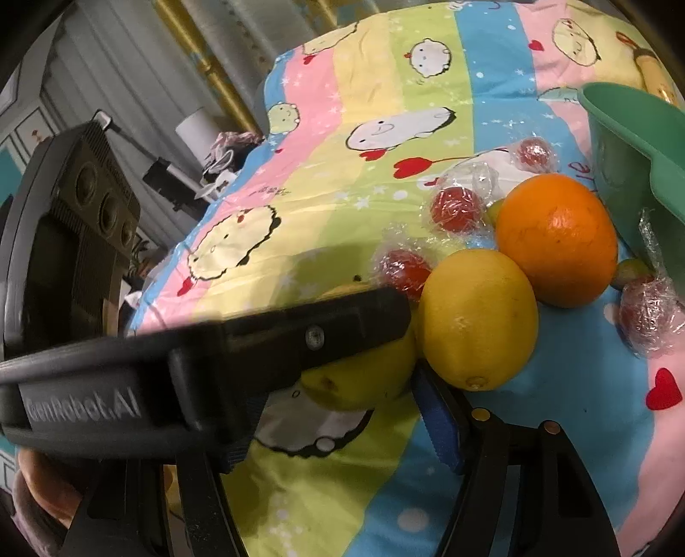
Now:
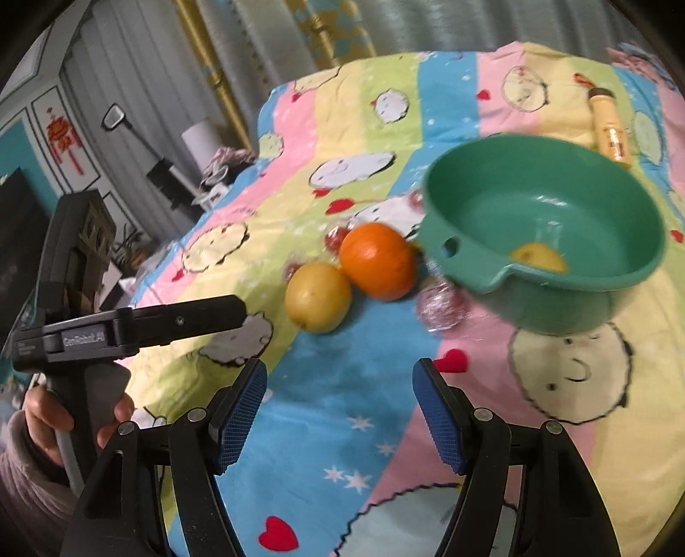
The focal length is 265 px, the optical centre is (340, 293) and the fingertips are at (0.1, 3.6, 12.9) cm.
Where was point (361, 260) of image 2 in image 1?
[548, 232]
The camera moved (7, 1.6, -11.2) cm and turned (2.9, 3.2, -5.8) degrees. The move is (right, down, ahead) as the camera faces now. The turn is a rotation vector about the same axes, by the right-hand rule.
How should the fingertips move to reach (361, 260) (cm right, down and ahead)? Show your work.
In image 1: (548, 232)
Lens distortion: too large to triangulate
Depth ≈ 18.8 cm
Right of the camera = (x − centre x) × depth / focal length = (361 − 340) × 18.8 / 265 = 1.5 cm
Down from the camera = (y − centre y) × depth / focal length = (260 − 293) × 18.8 / 265 = -2.3 cm
Offset = (right, down, depth) − fingertips = (1.5, -2.3, 18.8) − (0.1, 3.6, 12.9) = (1.4, -5.9, 5.9) cm
Between the fingers? no
